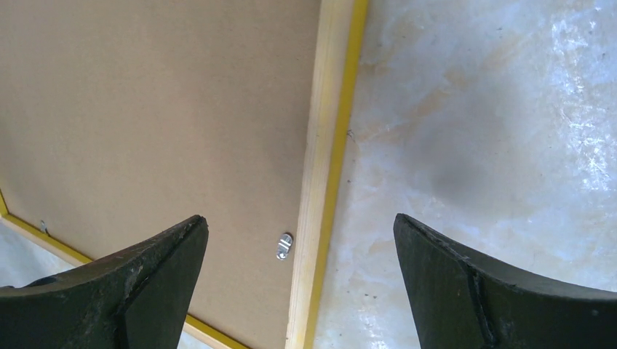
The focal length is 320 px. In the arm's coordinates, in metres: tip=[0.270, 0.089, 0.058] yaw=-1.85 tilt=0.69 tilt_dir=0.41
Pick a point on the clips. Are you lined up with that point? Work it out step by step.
Clips: at (284, 246)
Spot straight below the gripper: (336, 188)
Gap right in the picture ≈ -0.037 m
Gap up in the picture ≈ -0.052 m
Picture right, in the arm's axes = (cos(yaw), sin(yaw)) = (cos(-1.85), sin(-1.85)) = (-0.276, -0.961)
Picture up, in the arm's axes = (-sin(yaw), cos(yaw)) = (0.961, -0.276)
Move = gap right × picture right + gap up × picture up = -0.037 × (-0.276, -0.961) + (-0.052) × (0.961, -0.276) = (-0.040, 0.050) m
New position = tip + move = (0.270, 0.089) + (-0.040, 0.050) = (0.230, 0.139) m
Distance to move = √((-0.040)² + 0.050²) = 0.064 m
Lined up (within 0.02 m)? 0.064 ≥ 0.02, so no
